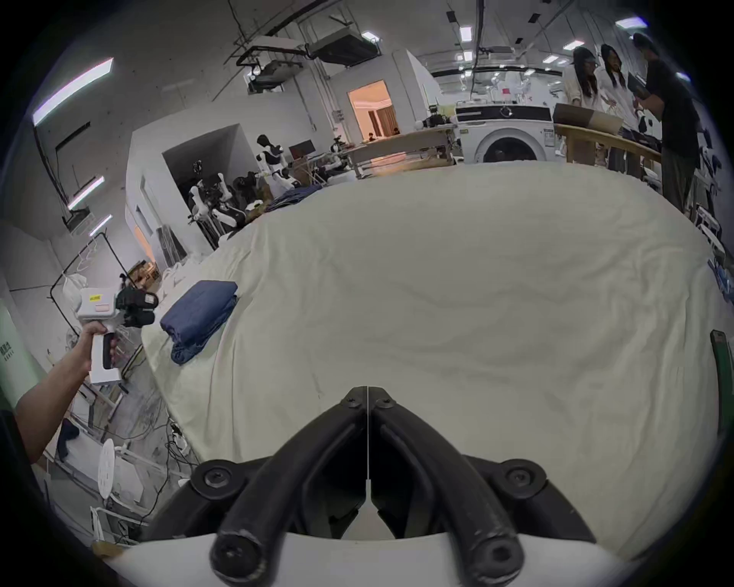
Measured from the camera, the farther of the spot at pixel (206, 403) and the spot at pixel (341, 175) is the spot at pixel (341, 175).
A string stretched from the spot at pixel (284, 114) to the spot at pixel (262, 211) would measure 365 centimeters.
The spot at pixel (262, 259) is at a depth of 52 centimeters.
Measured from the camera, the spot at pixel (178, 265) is 277 centimeters away.
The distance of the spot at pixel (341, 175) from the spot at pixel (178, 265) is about 328 centimeters.
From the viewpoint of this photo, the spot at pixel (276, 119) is 394 centimeters away.
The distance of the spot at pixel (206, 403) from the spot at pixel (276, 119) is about 615 centimeters.
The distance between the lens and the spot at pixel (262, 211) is 279 centimeters.
